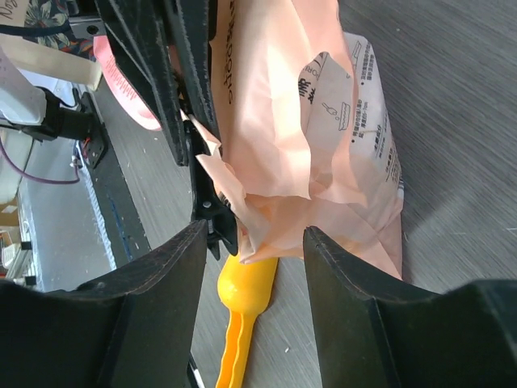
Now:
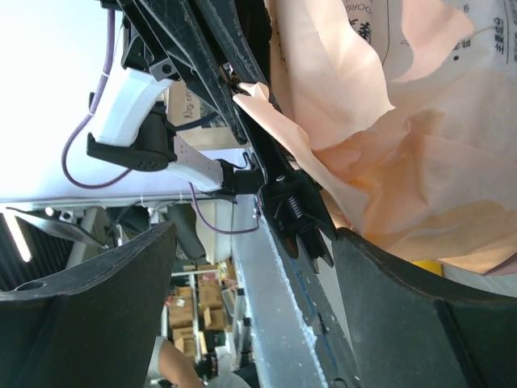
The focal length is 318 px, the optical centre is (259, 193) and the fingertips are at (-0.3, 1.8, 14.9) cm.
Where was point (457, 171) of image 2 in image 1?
[335, 216]
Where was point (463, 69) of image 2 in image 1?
[354, 151]
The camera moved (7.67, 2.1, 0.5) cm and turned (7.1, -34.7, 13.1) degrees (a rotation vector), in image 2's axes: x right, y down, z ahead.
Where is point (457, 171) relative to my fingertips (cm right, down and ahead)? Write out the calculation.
Match in image 1: (335, 216)
Lens distortion: small
Without the rotation = (335, 216) rotated by (-7.1, 34.7, -13.1) degrees = (628, 221)
Parallax in x = 628 − 457 = 171 px
Pixels from centre = 628 − 259 = 369 px
Depth = (focal length × move right − pixels from centre × move ahead) / parallax = (318 × 7.67 − 369 × 0.5) / 171 = (2439.06 − 184.5) / 171 = 2254.56 / 171 = 13.2 cm
Right of the camera = (x − centre x) × depth / focal length = (457 − 259) × 13.2 / 318 = 8.2 cm
Down from the camera = (y − centre y) × depth / focal length = (171 − 193) × 13.2 / 318 = -0.9 cm
Offset = (right, down, depth) − fingertips = (8.2, -0.9, 13.2) − (-0.3, 1.8, 14.9) = (8.5, -2.7, -1.7) cm
Is that point where the fingertips would close? no
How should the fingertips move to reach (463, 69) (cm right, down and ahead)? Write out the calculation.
Match in image 1: (354, 151)
Lens distortion: small
Without the rotation = (354, 151) rotated by (-7.1, 34.7, -13.1) degrees = (631, 121)
Parallax in x = 631 − 463 = 168 px
Pixels from centre = 631 − 259 = 372 px
Depth = (focal length × move right − pixels from centre × move ahead) / parallax = (318 × 7.67 − 372 × 0.5) / 168 = (2439.06 − 186) / 168 = 2253.06 / 168 = 13.4 cm
Right of the camera = (x − centre x) × depth / focal length = (463 − 259) × 13.4 / 318 = 8.6 cm
Down from the camera = (y − centre y) × depth / focal length = (69 − 193) × 13.4 / 318 = -5.2 cm
Offset = (right, down, depth) − fingertips = (8.6, -5.2, 13.4) − (-0.3, 1.8, 14.9) = (8.9, -7.0, -1.5) cm
Is that point where the fingertips would close? no
